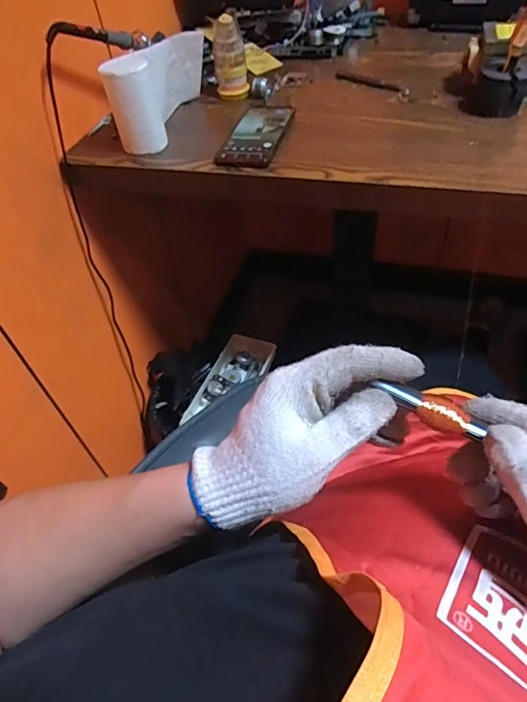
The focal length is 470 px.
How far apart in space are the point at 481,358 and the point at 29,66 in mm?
1098

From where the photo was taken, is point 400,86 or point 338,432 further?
point 400,86

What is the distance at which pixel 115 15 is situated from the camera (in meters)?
0.678

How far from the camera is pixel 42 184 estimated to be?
0.619 m

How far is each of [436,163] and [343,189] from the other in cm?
36.2

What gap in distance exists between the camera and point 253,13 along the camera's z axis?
84.4cm

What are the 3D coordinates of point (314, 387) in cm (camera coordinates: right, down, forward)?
(3.2, 2.3, 29.5)

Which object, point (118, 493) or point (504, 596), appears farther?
point (118, 493)

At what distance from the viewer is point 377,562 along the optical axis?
0.270 m

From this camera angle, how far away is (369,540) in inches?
11.60

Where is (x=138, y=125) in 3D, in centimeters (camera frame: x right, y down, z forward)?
(-16.0, -28.9, 59.8)

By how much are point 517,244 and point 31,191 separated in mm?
1079

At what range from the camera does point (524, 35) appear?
56.8cm

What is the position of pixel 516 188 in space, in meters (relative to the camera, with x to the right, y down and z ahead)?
(0.282, -0.181, 0.520)

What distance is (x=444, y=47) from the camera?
79.6cm

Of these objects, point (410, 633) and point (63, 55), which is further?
point (63, 55)

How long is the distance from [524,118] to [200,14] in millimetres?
561

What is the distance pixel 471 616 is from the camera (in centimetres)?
25.0

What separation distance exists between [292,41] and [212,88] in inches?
8.10

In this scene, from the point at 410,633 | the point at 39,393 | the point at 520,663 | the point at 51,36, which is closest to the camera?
the point at 410,633

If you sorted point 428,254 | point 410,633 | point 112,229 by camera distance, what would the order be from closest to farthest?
point 410,633
point 112,229
point 428,254

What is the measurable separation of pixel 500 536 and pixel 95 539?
0.910 ft

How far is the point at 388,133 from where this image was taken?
2.028 feet
